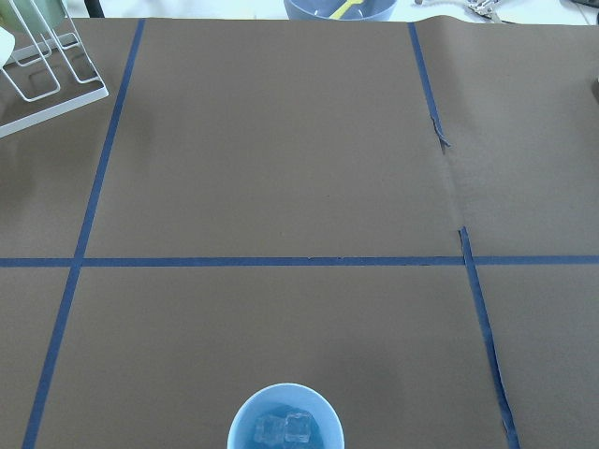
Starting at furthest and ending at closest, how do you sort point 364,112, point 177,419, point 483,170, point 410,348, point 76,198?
point 364,112, point 483,170, point 76,198, point 410,348, point 177,419

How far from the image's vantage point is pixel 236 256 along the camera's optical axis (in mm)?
447

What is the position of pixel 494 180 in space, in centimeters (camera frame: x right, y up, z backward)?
(22.7, 5.5, -50.7)

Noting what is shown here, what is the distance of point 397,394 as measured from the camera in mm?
383

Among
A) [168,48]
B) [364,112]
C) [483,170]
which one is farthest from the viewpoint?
[168,48]

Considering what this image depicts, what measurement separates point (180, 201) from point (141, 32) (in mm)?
303

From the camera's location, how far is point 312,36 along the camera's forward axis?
24.74 inches

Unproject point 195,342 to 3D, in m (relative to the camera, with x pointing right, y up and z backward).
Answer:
(-0.097, -0.107, -0.402)

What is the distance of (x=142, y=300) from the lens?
42.0 cm

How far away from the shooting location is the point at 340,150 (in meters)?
0.52

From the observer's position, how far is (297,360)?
39.6cm

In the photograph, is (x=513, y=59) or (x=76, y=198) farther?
(x=513, y=59)

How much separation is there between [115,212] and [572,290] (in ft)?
1.58

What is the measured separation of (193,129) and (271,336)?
0.28 m

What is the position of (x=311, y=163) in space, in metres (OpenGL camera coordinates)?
(0.013, 0.075, -0.512)

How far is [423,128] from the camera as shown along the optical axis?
0.54 metres

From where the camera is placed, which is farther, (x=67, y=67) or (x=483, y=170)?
(x=67, y=67)

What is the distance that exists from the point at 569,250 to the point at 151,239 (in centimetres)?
44.2

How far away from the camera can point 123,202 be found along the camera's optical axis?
476 mm

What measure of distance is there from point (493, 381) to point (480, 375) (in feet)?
0.04

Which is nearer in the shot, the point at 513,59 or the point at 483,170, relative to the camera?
the point at 483,170

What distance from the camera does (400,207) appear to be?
1.588ft

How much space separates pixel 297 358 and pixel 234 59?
0.41 m
